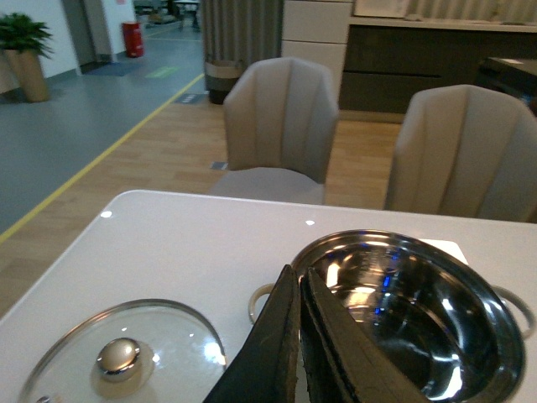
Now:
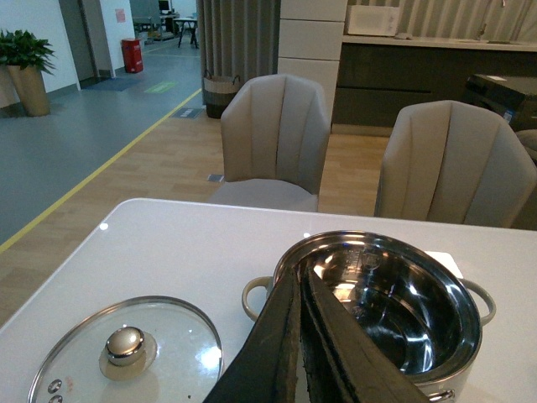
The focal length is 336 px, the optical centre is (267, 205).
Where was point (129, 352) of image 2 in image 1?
[124, 367]
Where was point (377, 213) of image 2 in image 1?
[387, 205]
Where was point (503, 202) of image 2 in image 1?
[522, 194]
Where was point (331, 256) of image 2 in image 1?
[348, 257]
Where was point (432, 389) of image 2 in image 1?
out of view
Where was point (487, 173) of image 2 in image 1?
[505, 162]
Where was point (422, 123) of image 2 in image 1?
[437, 109]
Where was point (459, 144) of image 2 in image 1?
[476, 132]
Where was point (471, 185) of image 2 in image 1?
[488, 176]
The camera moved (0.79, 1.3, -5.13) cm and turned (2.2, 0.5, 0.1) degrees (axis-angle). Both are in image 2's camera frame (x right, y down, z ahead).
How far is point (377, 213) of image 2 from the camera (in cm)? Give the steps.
In image 1: (387, 205)
Lens distortion: small
Without the rotation = (387, 205) rotated by (-2.2, -0.5, -0.1) degrees = (384, 218)
Parallax in x = 384 − 377 = 7 px, too small to triangulate
Depth ≈ 114.7 cm
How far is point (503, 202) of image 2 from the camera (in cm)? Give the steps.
In image 1: (522, 194)
Lens distortion: small
Without the rotation = (522, 194) rotated by (-2.2, -0.5, -0.1) degrees = (517, 206)
Parallax in x = 517 − 503 = 14 px
Pixels from centre = 517 − 267 = 250 px
Depth = (focal length × move right − pixels from centre × move ahead) ÷ parallax = (336 × 0.79 − 250 × (-5.13)) ÷ 14 = (265.44 − (-1282.5)) ÷ 14 = 1547.94 ÷ 14 = 110.6 cm
